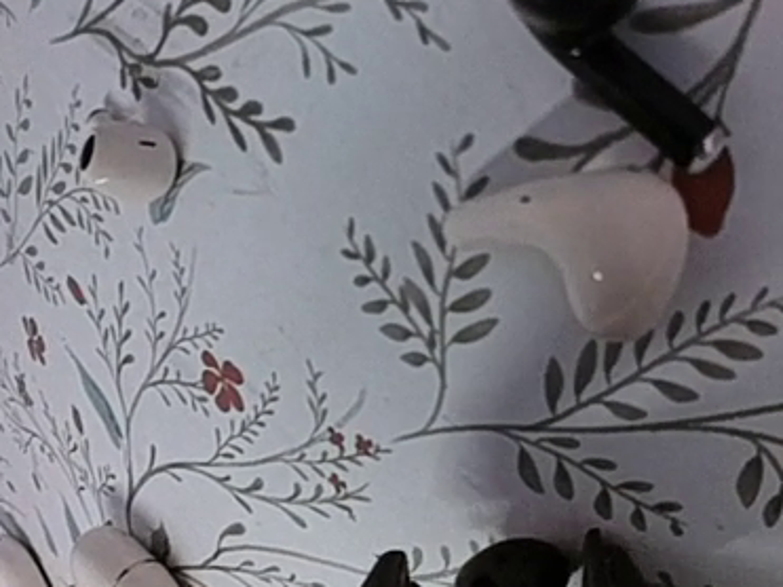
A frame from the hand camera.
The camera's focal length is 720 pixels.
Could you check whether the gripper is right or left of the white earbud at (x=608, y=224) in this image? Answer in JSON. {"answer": "left"}
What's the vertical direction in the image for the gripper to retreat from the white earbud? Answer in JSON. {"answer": "down"}
